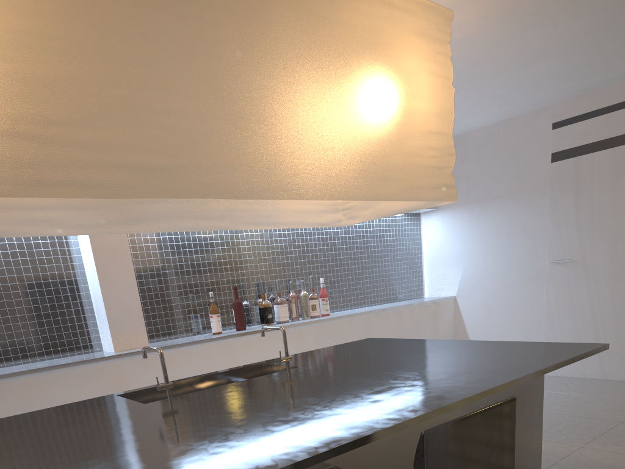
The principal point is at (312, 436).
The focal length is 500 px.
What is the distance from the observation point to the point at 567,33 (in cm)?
153

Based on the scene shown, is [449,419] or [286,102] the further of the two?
[449,419]

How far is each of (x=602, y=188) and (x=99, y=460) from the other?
7.85 feet

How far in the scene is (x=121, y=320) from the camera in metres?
1.81

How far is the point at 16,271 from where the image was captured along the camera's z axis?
1.69 metres

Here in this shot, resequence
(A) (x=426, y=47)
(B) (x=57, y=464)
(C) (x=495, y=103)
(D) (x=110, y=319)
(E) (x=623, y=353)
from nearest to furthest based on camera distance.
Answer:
(B) (x=57, y=464) → (A) (x=426, y=47) → (D) (x=110, y=319) → (C) (x=495, y=103) → (E) (x=623, y=353)

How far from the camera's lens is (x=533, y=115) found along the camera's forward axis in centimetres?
231

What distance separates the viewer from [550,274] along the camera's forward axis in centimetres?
244

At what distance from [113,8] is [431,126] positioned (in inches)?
29.6

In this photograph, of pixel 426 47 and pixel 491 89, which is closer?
pixel 426 47

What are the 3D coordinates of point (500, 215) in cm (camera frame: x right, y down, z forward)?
(96, -112, 255)

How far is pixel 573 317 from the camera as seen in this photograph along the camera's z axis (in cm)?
241

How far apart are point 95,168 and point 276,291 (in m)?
1.53

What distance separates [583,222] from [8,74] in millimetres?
2328

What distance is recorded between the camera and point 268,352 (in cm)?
214

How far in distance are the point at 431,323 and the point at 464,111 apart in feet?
3.25

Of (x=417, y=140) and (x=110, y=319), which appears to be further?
(x=110, y=319)

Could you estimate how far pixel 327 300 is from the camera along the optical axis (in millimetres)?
2414

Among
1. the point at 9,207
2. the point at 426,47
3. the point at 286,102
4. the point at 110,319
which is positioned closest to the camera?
the point at 286,102

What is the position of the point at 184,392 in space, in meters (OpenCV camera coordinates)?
(-0.35, -0.12, 1.38)

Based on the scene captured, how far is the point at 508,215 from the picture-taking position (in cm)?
252

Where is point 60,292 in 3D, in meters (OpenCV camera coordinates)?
(-0.90, -0.51, 1.79)

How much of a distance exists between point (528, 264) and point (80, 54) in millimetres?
2298
